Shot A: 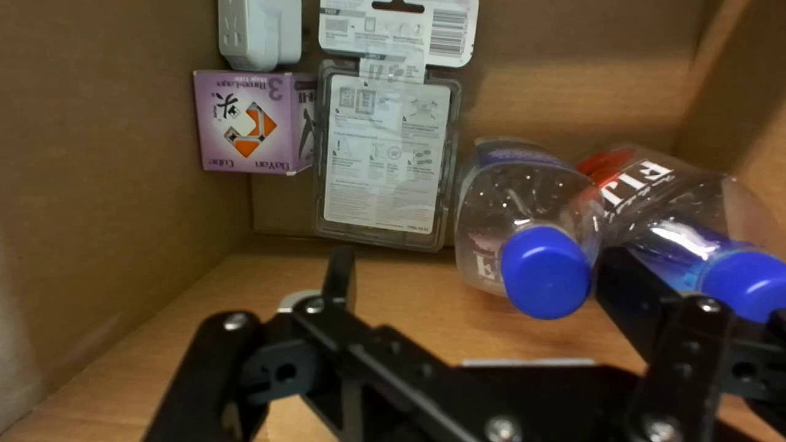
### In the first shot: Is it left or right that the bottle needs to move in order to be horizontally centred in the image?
Left.

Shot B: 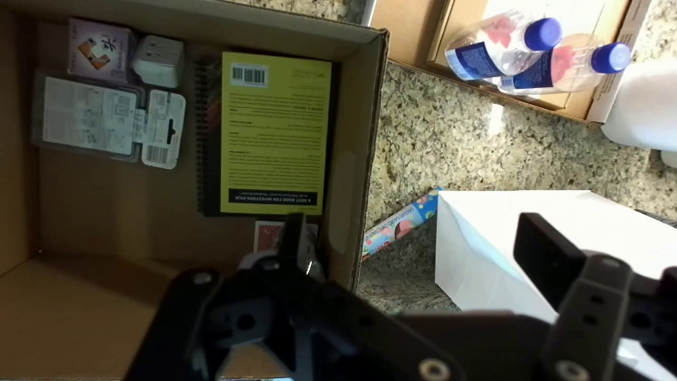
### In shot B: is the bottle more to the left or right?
Right.

